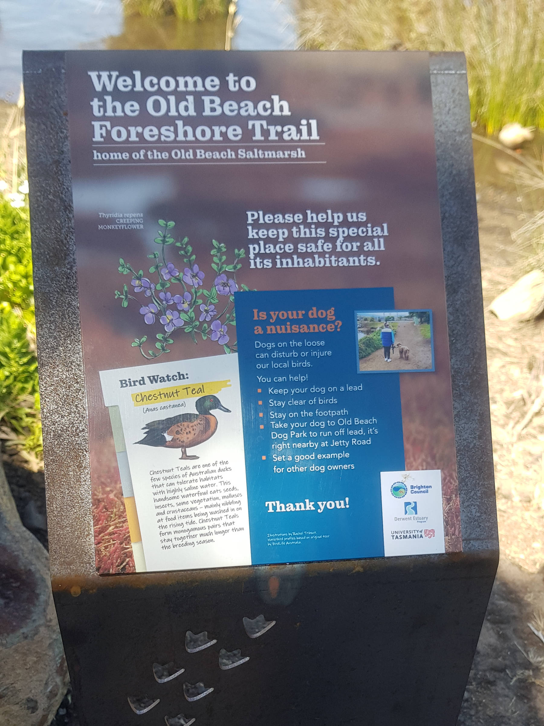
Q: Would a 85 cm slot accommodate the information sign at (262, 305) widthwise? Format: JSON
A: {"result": true}
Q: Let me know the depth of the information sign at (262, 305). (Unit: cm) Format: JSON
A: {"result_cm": 79.5}
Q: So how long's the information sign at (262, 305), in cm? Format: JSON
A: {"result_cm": 55.0}
